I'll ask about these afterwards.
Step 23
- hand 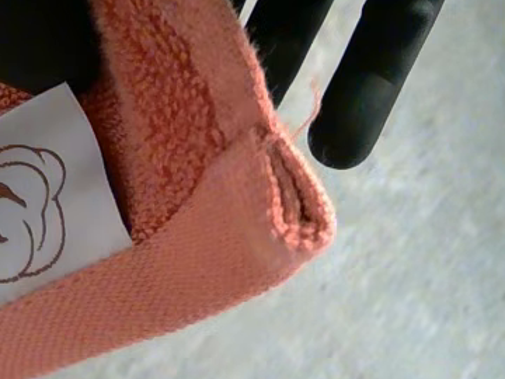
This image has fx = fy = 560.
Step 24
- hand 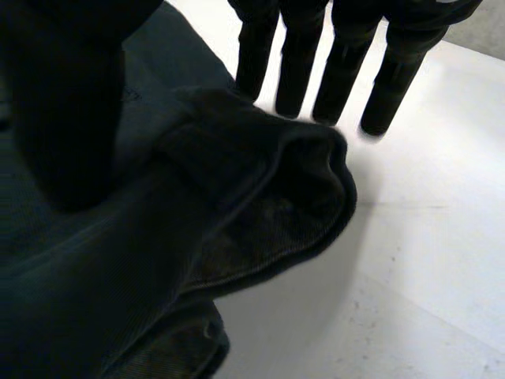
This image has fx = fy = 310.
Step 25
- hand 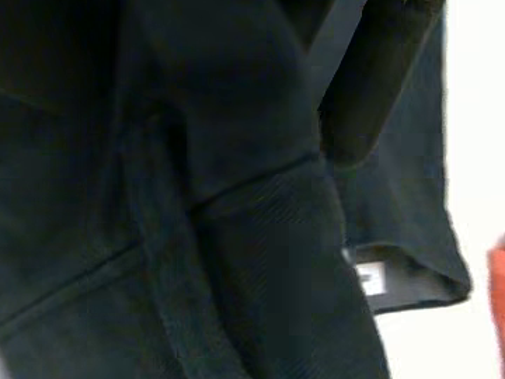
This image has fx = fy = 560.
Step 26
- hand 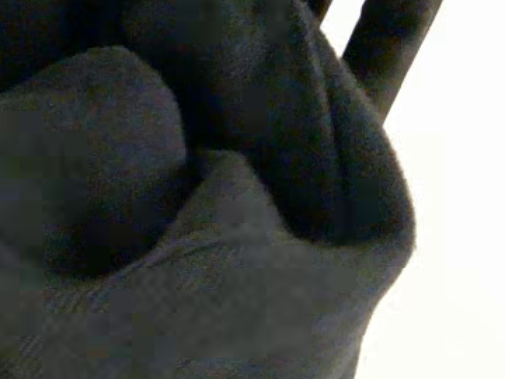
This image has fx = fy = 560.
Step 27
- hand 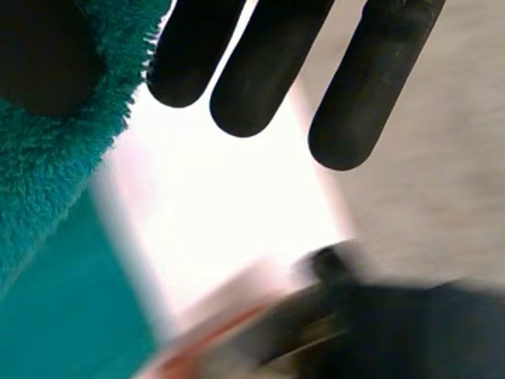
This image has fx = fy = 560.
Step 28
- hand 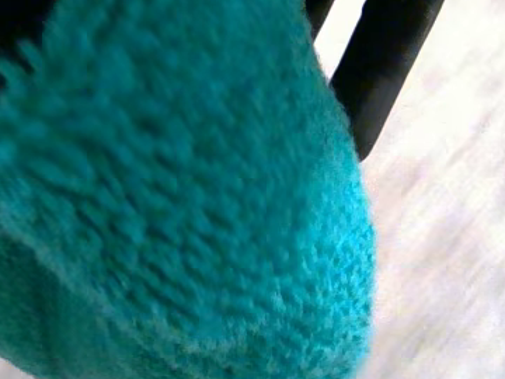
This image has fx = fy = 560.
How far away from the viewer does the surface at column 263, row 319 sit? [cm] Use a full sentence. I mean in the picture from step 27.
The range from the camera to the surface at column 263, row 319 is 35.9 cm.
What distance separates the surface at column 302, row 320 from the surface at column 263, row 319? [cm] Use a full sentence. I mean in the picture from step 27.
The distance from the surface at column 302, row 320 to the surface at column 263, row 319 is 3.0 cm.
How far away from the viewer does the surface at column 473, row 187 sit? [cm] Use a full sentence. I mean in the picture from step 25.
The depth at the surface at column 473, row 187 is 38.9 cm.
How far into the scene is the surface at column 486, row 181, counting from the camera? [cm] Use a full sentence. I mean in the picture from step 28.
The z-distance from the camera to the surface at column 486, row 181 is 64.2 cm.
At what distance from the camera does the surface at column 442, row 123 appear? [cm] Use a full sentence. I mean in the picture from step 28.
The z-distance from the camera to the surface at column 442, row 123 is 64.6 cm.
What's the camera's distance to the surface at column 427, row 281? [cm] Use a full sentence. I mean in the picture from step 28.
The surface at column 427, row 281 lies at roughly 57.7 cm from the camera.
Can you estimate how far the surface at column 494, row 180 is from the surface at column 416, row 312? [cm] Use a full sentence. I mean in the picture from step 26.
The surface at column 494, row 180 lies at a distance from the surface at column 416, row 312 of about 14.1 cm.
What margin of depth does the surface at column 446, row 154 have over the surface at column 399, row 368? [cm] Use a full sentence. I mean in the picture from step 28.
The depth offset of the surface at column 446, row 154 relative to the surface at column 399, row 368 is 9.5 cm.
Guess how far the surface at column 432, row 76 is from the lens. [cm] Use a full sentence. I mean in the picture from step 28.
The distance from the camera to the surface at column 432, row 76 comes out to 66.1 cm.
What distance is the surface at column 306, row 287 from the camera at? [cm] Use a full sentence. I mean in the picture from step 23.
The surface at column 306, row 287 sits 62.3 cm from the camera.
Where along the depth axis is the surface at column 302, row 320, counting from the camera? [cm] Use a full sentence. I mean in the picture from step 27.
The photo places the surface at column 302, row 320 at a depth of 37.4 cm.
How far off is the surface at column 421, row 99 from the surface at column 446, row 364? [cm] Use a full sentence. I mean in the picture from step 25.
The surface at column 446, row 364 and the surface at column 421, row 99 are 15.8 cm apart.
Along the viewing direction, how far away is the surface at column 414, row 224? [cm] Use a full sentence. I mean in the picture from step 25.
Seen from the camera, the surface at column 414, row 224 lies at a depth of 32.9 cm.
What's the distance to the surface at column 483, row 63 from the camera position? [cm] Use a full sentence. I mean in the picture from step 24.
The distance from the camera to the surface at column 483, row 63 is 43.6 cm.
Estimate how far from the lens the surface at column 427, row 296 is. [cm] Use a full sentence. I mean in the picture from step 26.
The depth of the surface at column 427, row 296 is 49.3 cm.
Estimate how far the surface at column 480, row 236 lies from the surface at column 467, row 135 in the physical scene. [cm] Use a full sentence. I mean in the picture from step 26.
A string stretched from the surface at column 467, row 135 to the surface at column 480, row 236 would measure 9.3 cm.
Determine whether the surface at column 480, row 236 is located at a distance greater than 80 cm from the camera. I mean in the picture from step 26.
no
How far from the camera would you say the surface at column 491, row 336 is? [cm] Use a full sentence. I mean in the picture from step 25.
The depth at the surface at column 491, row 336 is 37.8 cm.
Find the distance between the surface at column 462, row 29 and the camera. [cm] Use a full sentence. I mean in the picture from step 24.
The distance between the lens and the surface at column 462, row 29 is 49.1 cm.
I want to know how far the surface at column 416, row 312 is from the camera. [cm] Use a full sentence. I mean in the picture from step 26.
Measured from the camera, the surface at column 416, row 312 is 48.8 cm away.
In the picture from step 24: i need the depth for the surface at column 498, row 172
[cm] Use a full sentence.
The distance from the camera to the surface at column 498, row 172 comes out to 20.8 cm.
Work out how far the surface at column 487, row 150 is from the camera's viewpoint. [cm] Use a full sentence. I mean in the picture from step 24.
Along the camera's viewing axis, the surface at column 487, row 150 is 22.9 cm out.
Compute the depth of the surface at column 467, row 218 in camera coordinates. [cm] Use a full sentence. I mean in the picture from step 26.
Looking through the camera, the surface at column 467, row 218 is about 51.5 cm away.
